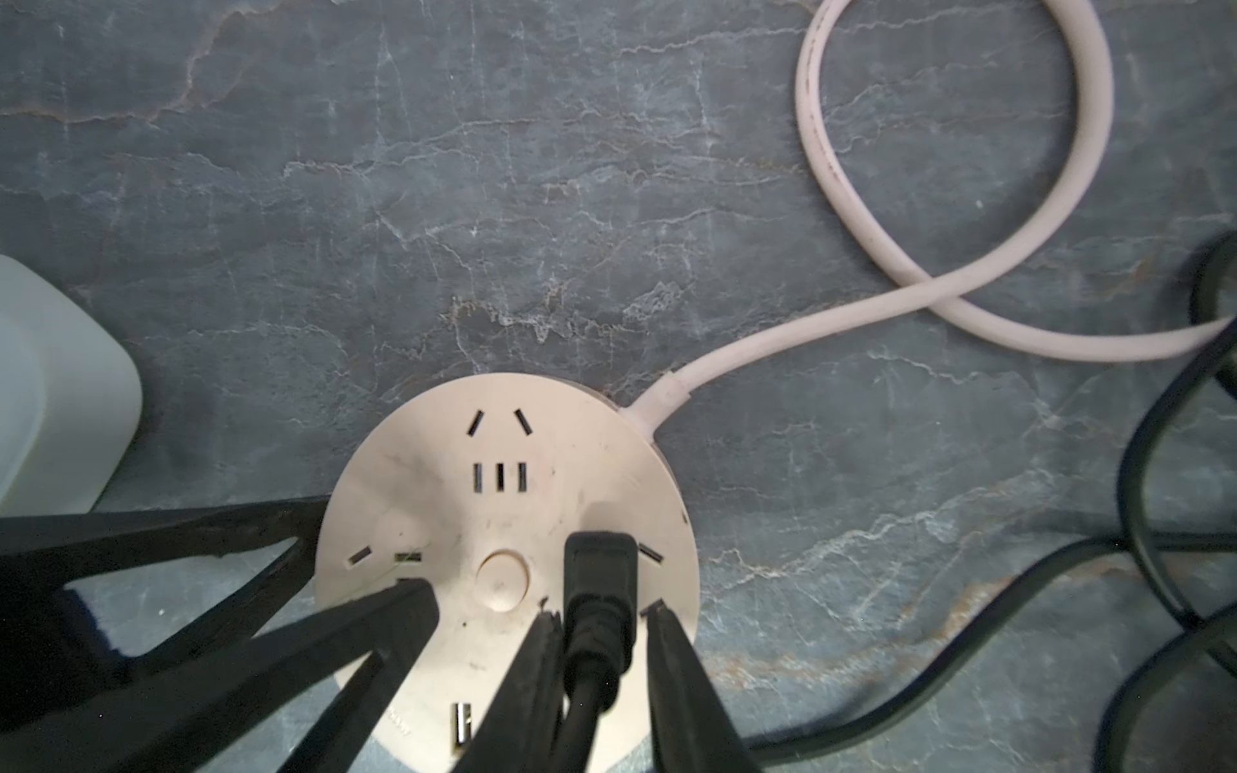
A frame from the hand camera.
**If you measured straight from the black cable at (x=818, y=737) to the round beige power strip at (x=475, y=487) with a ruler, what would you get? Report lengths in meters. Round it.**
0.13 metres

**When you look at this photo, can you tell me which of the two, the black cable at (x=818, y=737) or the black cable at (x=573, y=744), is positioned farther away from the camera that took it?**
the black cable at (x=818, y=737)

